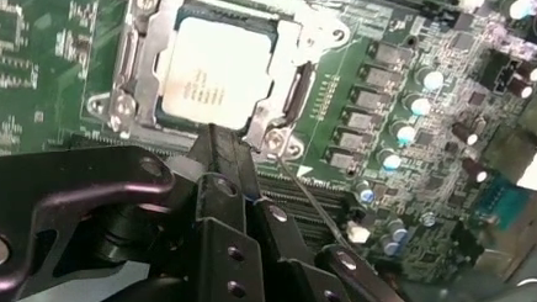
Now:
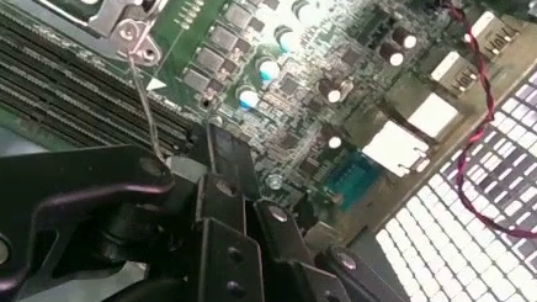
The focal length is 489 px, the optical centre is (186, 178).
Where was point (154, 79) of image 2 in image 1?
[301, 167]
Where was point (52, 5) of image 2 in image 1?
hidden
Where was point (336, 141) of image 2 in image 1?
[483, 175]
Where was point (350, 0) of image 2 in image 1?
[465, 53]
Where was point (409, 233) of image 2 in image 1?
out of view
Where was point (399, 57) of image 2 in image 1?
[528, 89]
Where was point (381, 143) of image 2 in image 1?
[533, 172]
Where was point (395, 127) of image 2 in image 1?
out of view
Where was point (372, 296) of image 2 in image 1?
on the gripper
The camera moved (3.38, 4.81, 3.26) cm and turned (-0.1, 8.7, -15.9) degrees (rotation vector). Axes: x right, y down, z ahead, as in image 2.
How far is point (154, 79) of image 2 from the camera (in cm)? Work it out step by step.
Same point in image 1: (301, 167)
Lens distortion: small
With the camera's turn undone = (301, 167) rotated by (0.1, -8.7, 15.9) degrees = (224, 188)
Shift in y = 188 - 79 = 109 px
Pixels from centre = 188 - 178 = 10 px
Depth = (focal length * move down - pixels from centre * move ahead) / shift = (489 * 4.81 - 10 * 3.26) / 109 = (2352.09 - 32.6) / 109 = 2319.49 / 109 = 21.3 cm
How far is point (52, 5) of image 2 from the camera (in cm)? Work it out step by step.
Same point in image 1: hidden, so can't triangulate
Estimated depth ≈ 19.5 cm
